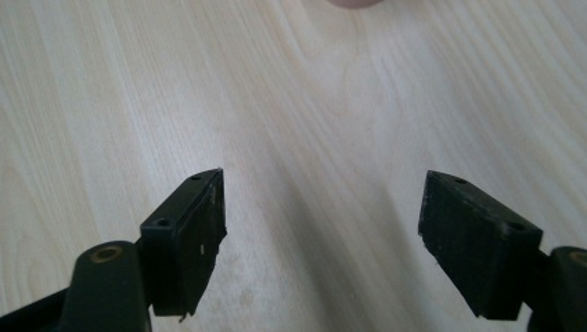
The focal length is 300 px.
Which is nearer to us in this shot, point (519, 101) or point (60, 115)?
point (519, 101)

Measure point (60, 115) to point (385, 291), straight line. Use centimetres. Number only.
18.1

Say which is nearer to the lens: point (443, 109) or point (194, 191).
point (194, 191)

Tell me the distance between point (443, 109) and point (357, 32). Use centimetres. Number only.
5.4

